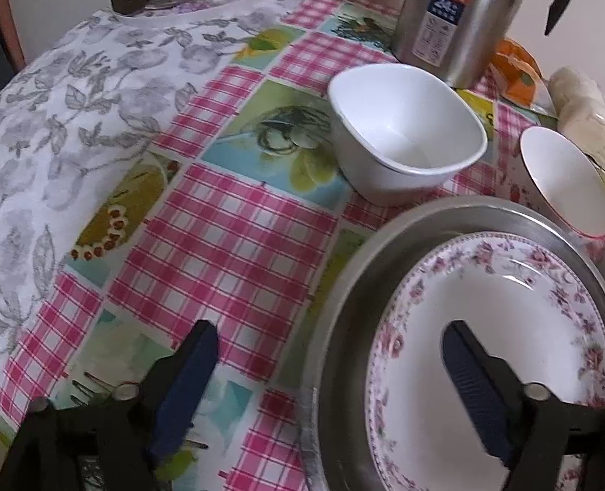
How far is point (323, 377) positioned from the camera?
13.0cm

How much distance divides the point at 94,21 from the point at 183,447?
0.57m

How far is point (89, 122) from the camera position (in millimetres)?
262

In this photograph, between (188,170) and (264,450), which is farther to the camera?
(188,170)

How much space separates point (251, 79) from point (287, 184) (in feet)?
0.44

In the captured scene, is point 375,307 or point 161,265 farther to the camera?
point 161,265

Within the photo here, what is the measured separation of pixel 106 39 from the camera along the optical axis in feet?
1.09

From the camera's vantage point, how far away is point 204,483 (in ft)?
0.49

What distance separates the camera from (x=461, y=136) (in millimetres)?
226

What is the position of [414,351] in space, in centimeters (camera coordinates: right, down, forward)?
(5.8, 5.6, 16.2)

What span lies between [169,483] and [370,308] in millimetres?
154

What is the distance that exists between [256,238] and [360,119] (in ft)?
0.43

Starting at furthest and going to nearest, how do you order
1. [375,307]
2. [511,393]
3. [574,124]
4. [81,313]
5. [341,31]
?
[341,31] → [574,124] → [81,313] → [375,307] → [511,393]

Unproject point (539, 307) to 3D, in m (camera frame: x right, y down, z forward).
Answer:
(0.156, 0.043, 0.178)

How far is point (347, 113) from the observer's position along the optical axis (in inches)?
9.51

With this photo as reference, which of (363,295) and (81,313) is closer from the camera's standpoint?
(363,295)

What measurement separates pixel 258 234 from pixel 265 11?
34.6 centimetres

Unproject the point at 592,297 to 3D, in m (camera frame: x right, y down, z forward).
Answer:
(0.198, 0.038, 0.163)

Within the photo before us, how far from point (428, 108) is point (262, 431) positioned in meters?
0.27

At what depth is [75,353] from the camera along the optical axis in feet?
0.57

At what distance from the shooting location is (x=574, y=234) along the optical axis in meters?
0.18

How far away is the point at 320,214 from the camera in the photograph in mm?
237

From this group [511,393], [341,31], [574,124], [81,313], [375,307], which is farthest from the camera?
[341,31]
